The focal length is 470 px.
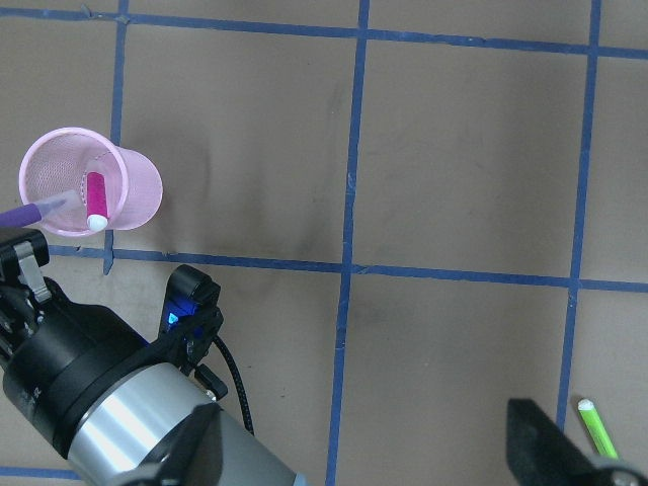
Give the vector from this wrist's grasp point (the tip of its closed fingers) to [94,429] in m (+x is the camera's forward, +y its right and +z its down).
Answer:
(0.079, -0.130, 0.038)

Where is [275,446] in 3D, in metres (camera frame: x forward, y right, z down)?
(0.498, -0.053, 0.215)

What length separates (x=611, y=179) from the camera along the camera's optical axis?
48.7 cm

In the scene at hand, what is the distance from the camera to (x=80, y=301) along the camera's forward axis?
1.609ft

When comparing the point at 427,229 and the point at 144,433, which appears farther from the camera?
the point at 427,229

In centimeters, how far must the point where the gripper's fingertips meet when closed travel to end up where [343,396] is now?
35.1

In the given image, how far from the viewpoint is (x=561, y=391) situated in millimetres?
496

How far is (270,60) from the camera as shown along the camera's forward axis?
480 millimetres

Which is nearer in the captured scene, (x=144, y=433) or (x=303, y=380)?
(x=144, y=433)

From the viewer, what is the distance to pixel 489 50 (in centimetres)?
48.0

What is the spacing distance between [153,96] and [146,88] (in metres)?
0.011

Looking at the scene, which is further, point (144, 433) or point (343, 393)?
point (343, 393)

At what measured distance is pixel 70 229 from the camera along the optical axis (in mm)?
397

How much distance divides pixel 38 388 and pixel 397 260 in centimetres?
33.5

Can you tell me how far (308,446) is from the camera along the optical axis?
0.498m

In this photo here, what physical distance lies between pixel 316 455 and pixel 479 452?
0.567 feet

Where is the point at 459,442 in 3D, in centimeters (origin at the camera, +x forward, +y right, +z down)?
(49.9, 14.1, 21.2)

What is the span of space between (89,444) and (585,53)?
1.788 feet

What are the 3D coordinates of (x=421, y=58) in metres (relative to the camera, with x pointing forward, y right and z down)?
(0.480, 0.097, -0.189)

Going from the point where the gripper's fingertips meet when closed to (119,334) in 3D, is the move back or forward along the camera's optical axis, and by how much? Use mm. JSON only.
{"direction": "forward", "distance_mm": 118}

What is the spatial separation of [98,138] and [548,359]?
0.481m

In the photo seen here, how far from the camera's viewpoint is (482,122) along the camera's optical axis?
484 mm

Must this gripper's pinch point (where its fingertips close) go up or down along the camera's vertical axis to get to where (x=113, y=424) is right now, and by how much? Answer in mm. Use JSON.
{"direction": "down", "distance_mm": 35}

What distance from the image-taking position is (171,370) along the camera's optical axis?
0.900 feet

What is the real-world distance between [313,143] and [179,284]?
22.4cm
